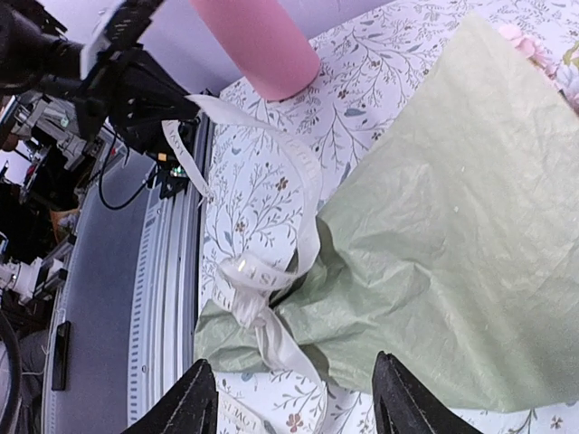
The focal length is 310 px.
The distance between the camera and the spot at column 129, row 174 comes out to 704 mm.
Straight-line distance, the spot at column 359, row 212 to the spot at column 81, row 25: 738 mm.
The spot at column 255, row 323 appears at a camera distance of 238 mm.
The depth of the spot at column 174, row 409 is 62 mm.
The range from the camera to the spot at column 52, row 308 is 704 mm.
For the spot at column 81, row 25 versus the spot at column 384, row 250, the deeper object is the spot at column 81, row 25.
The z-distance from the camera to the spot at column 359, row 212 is 216 mm.
